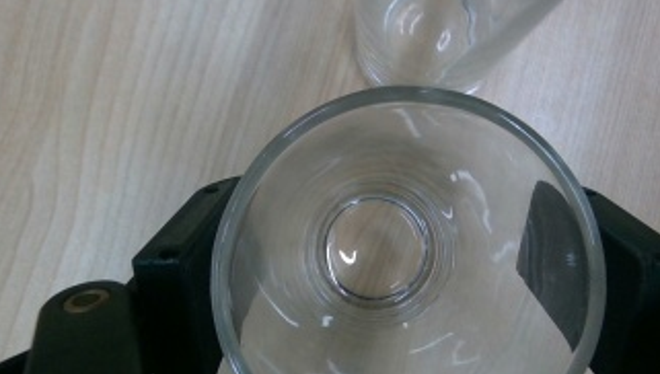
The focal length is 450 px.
### From the camera's point of view, which is nearer: the spot at pixel column 208, row 105 or the spot at pixel column 208, row 210?
the spot at pixel column 208, row 210

### Camera distance of the spot at pixel column 110, row 169?
18.9 centimeters

### Looking at this photo, what's the depth of the spot at pixel column 648, row 87?
17.7 centimeters

### What's the z-distance of the spot at pixel column 237, row 142 from the camera?
18.7 centimeters

### how far away is the spot at pixel column 239, row 97 from the camera in this shot
18.8 centimeters

### Camera distance of the spot at pixel column 529, row 40?
18.2 centimeters

